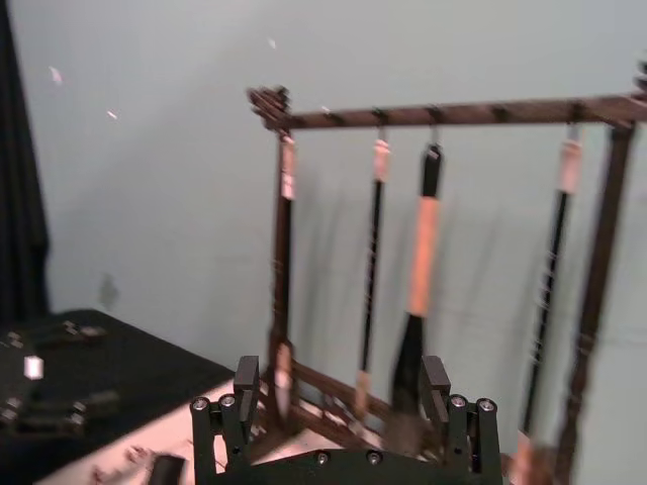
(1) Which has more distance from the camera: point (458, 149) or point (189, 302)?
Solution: point (189, 302)
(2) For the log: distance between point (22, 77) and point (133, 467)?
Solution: approximately 82.0 cm
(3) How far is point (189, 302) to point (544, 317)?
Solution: approximately 52.5 cm
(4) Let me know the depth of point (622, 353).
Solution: approximately 32.8 cm
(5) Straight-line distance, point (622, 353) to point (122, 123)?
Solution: approximately 73.5 cm
